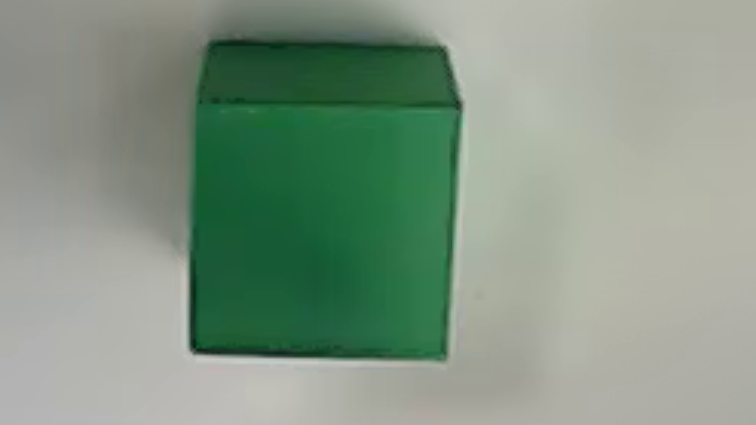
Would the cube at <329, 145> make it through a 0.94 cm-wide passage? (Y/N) N
